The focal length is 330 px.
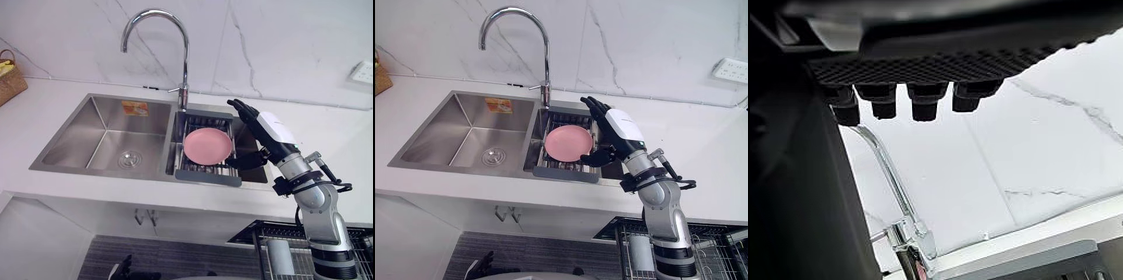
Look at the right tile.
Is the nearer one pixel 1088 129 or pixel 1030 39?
pixel 1030 39

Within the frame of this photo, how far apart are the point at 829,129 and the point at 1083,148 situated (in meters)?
0.479

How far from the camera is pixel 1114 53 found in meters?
0.474

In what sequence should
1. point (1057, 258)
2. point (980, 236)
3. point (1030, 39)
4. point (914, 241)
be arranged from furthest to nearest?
point (980, 236), point (914, 241), point (1057, 258), point (1030, 39)

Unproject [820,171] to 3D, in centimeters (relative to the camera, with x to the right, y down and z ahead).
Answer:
(-2.0, 0.6, 5.5)

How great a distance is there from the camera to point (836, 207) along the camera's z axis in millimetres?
58

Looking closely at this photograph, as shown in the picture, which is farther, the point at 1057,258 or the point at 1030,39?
the point at 1057,258

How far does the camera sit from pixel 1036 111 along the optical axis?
50.2 cm

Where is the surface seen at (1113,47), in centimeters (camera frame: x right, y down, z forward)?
(22.8, -11.8, 47.4)

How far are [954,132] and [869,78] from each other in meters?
0.457

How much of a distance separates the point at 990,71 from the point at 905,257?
382 millimetres

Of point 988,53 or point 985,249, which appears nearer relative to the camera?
point 988,53

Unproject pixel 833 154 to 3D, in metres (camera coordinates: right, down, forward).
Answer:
(-0.019, 0.003, 0.060)

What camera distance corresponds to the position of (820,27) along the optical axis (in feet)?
0.176

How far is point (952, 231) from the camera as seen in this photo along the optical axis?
0.543 m

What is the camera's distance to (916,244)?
17.11 inches

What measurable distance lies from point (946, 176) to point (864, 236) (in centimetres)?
47.7

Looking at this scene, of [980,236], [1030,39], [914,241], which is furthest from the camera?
[980,236]

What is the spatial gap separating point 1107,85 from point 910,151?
0.972ft

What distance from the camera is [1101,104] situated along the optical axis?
1.571 ft

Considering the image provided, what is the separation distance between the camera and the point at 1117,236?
13.22 inches

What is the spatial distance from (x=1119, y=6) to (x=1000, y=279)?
1.132ft

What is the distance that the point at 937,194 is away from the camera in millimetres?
549
